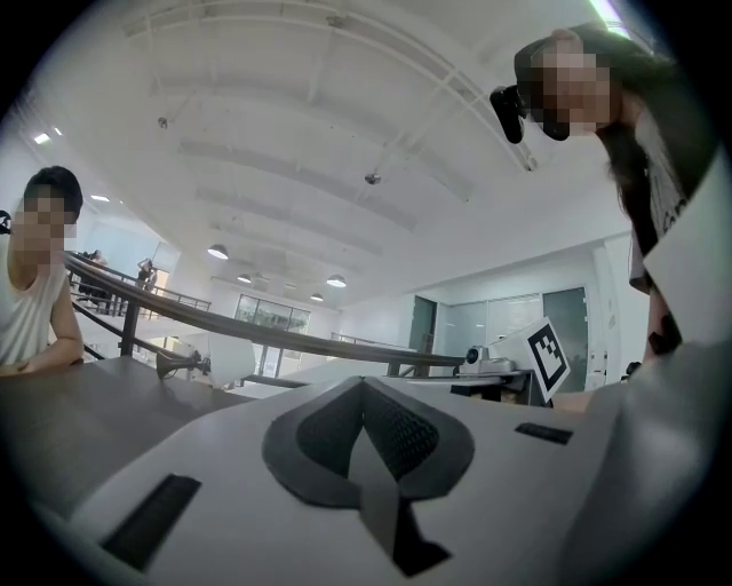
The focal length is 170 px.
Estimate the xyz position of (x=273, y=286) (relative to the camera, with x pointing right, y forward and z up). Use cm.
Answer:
(-321.0, 581.4, 21.3)

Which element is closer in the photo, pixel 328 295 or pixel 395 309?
pixel 395 309

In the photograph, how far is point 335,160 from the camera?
7.774 ft

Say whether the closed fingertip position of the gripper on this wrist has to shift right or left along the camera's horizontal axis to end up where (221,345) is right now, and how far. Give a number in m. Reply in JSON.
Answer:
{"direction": "left", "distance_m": 0.510}

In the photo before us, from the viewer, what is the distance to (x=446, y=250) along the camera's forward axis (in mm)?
2927

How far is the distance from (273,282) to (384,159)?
5260 millimetres

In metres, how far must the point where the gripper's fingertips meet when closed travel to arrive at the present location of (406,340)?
3.860

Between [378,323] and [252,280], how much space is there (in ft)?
15.222

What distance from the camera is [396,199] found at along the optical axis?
2.956m

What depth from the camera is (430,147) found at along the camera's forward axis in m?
1.869

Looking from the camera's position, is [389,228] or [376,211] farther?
[389,228]

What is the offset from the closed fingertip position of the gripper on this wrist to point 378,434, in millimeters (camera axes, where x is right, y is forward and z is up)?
(1, -24, -31)

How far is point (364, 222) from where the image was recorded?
3646mm

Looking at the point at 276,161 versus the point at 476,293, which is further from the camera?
the point at 476,293

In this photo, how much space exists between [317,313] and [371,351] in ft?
18.075

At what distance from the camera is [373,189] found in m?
2.835

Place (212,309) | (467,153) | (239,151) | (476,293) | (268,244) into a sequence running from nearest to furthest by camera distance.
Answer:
(467,153) < (239,151) < (476,293) < (268,244) < (212,309)

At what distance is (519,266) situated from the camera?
1.888 meters

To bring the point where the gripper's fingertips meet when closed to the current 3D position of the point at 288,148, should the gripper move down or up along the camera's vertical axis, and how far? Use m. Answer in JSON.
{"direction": "up", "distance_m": 2.384}

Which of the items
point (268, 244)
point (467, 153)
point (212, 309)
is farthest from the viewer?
point (212, 309)

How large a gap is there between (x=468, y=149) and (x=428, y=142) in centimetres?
56.2

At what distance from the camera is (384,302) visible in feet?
14.752

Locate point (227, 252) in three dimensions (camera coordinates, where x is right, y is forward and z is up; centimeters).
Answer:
(-310.9, 330.3, 92.1)

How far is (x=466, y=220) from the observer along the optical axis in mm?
2601

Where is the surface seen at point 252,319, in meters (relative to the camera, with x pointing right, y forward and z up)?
(-3.918, 5.463, -0.965)

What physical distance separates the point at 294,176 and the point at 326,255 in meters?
2.402

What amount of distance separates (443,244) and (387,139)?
2.009 metres
